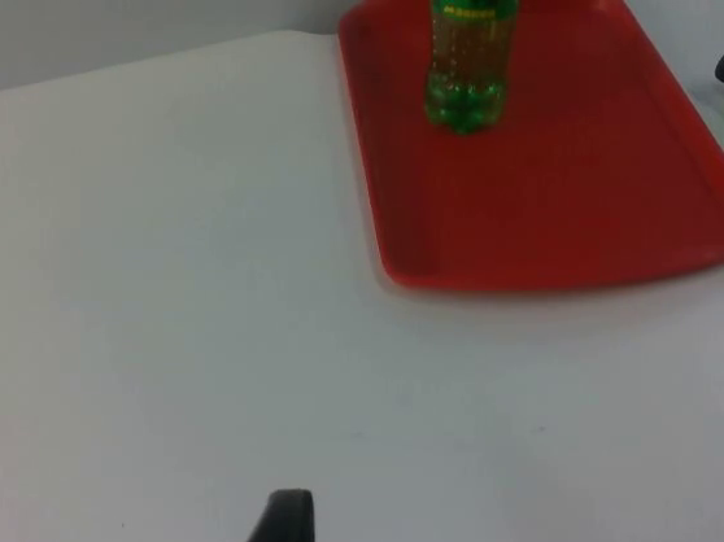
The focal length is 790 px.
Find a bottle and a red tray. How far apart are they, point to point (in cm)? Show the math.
Bottle: pixel (466, 94), depth ≈ 60.2 cm
Red tray: pixel (592, 187), depth ≈ 57.6 cm
Difference across the image ≈ 11.4 cm
Depth difference = 60.2 - 57.6 = 2.6 cm
Total distance = sqrt(difference across the image^2 + depth difference^2) = sqrt(11.4^2 + 2.6^2) = 11.7 cm
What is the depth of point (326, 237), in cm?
56.4
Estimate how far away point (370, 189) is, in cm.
57.0
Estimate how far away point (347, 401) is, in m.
0.474
